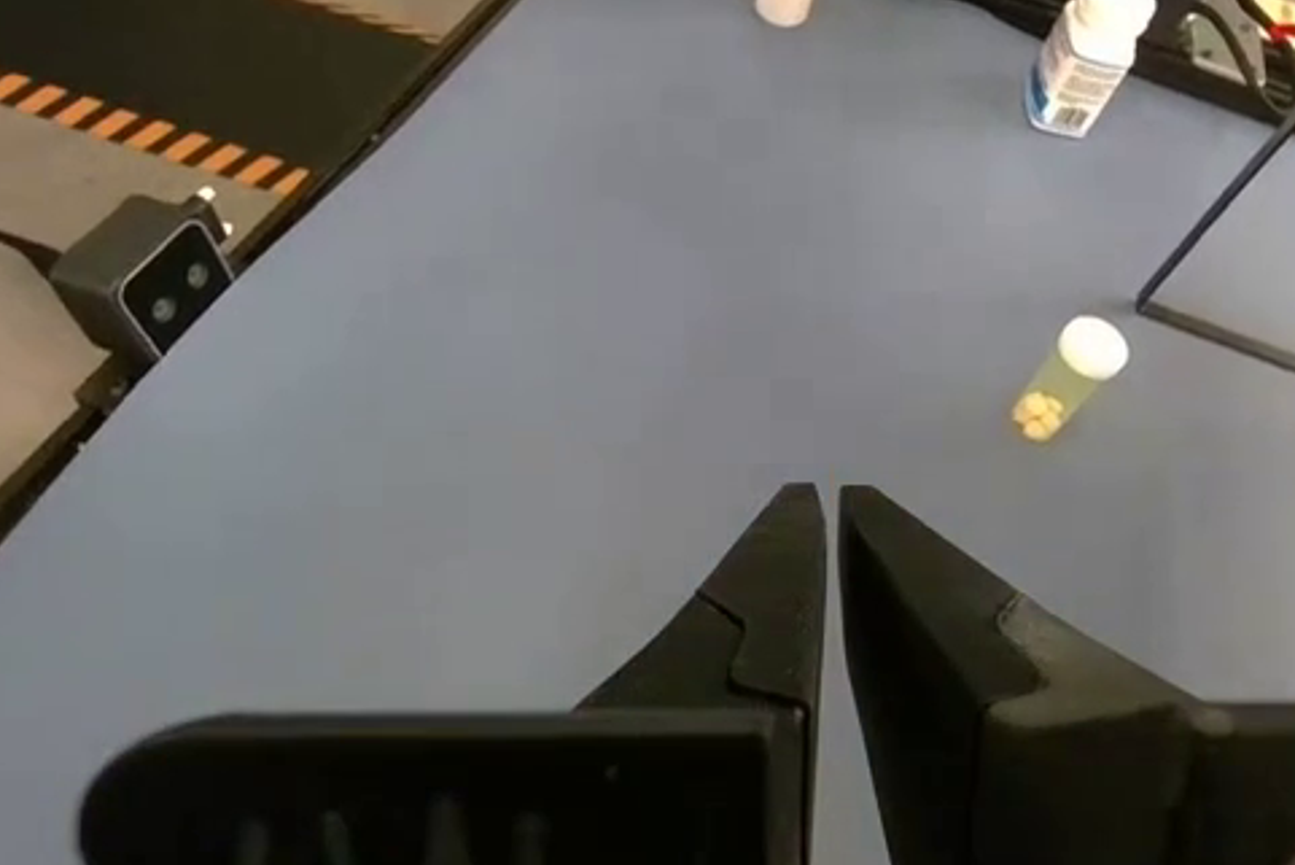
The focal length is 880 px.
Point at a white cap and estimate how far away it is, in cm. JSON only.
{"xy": [1089, 343], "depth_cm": 34.7}
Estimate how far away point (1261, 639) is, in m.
0.354
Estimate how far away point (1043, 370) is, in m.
0.368
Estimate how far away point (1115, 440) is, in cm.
39.8
